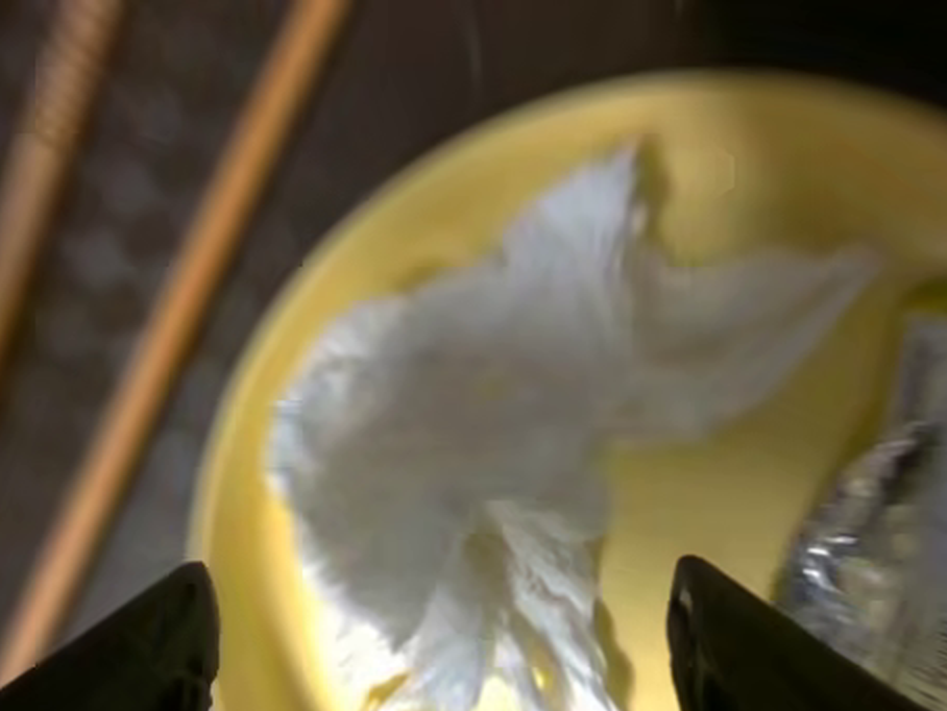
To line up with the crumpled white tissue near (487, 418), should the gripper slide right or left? right
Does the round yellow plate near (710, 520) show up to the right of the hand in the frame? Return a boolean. true
